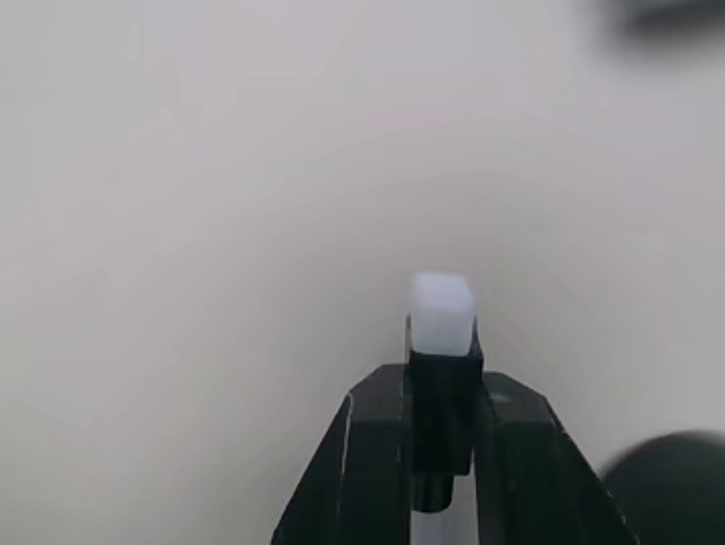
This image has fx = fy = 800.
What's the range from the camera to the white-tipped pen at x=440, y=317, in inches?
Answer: 4.8
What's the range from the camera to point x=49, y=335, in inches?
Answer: 6.8
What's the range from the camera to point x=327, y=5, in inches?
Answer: 6.9
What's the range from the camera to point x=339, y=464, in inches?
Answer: 4.0
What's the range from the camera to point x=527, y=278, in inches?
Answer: 7.5
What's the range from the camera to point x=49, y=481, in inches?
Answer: 6.9
